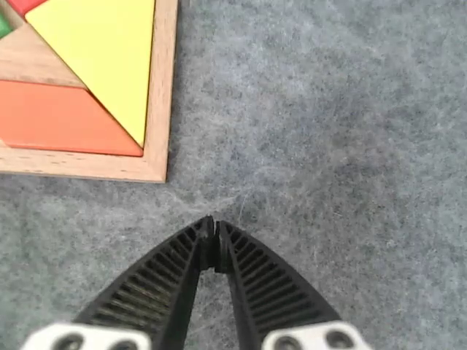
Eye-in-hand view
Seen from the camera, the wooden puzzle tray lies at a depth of 135 millimeters.
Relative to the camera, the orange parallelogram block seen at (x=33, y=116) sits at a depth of 128 millimeters.
